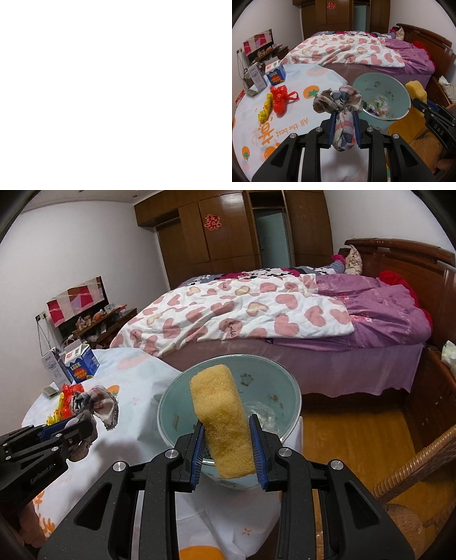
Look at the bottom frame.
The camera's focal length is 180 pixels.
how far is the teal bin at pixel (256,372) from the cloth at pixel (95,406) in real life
roughly 28.1 cm
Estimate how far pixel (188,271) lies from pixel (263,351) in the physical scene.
364.2 cm or so.
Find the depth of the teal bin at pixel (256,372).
About 34.2 cm from the camera.
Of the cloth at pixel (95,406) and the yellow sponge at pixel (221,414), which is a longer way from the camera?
It would be the cloth.
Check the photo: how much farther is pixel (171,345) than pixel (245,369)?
Estimated 46.6 cm.
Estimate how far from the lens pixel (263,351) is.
It's 73.6 cm away.
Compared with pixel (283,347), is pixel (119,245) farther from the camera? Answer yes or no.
yes
